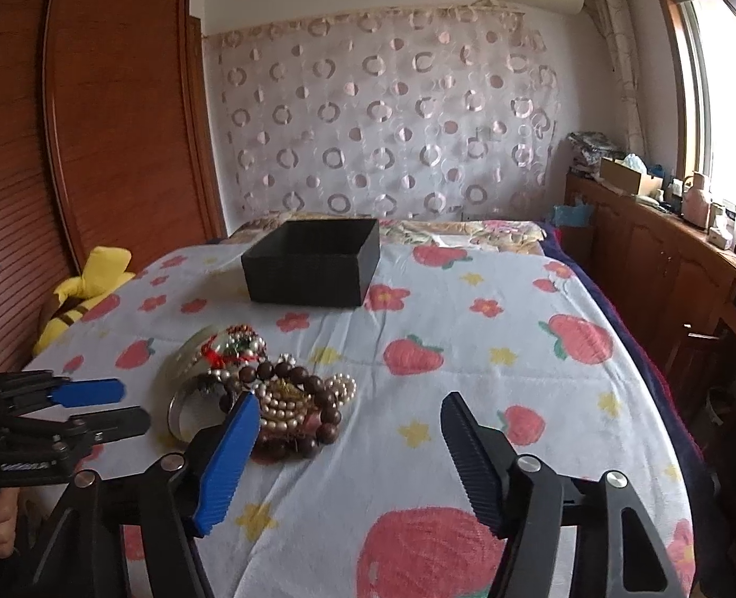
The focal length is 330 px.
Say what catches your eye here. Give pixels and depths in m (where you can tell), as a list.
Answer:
- wooden sideboard [670,255]
- wooden wardrobe [62,143]
- patterned curtain [383,118]: 1.858 m
- yellow plush toy [82,297]: 0.564 m

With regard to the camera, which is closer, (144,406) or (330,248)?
(144,406)

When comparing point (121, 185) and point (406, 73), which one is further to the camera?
point (406, 73)

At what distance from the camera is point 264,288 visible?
1.104ft

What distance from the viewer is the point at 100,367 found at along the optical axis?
9.91 inches

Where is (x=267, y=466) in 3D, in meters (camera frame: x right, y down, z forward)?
(-0.061, 0.102, 0.175)

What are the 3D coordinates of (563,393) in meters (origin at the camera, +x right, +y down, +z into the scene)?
(0.152, 0.070, 0.211)

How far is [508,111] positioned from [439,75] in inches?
19.25

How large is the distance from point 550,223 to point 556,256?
0.68 metres

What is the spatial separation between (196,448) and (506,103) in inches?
88.40

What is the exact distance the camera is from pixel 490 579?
0.11m

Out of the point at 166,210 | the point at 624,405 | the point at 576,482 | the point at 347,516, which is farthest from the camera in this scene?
the point at 166,210

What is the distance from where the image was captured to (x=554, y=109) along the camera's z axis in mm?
1605

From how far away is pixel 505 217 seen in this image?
203.4 centimetres

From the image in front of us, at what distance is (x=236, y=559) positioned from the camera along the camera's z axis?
0.390ft

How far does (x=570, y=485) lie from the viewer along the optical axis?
0.06 metres

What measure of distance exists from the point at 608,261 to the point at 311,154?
6.355 ft

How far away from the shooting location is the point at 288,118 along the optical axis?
1909 millimetres
